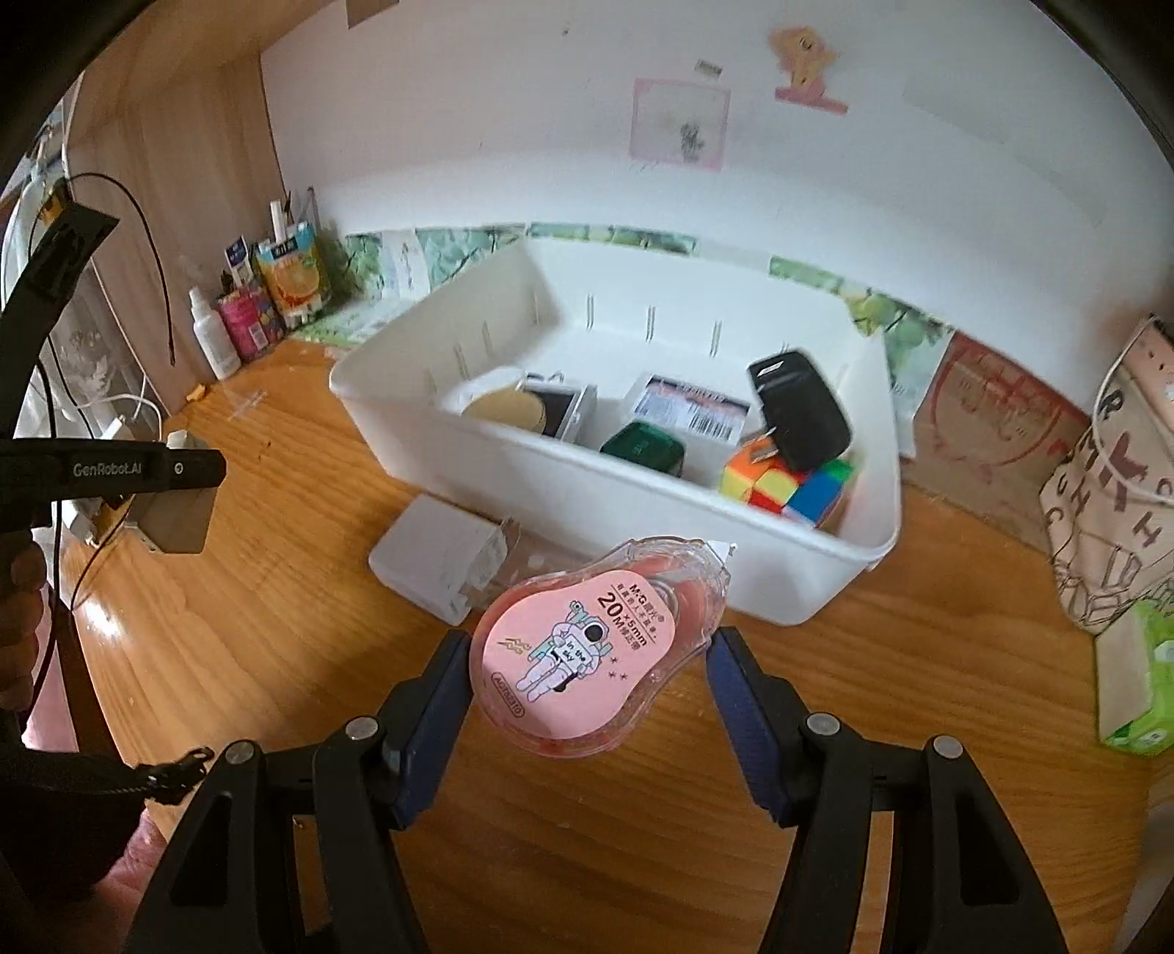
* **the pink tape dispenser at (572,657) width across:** 4.2 cm
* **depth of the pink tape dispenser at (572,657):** 10.5 cm
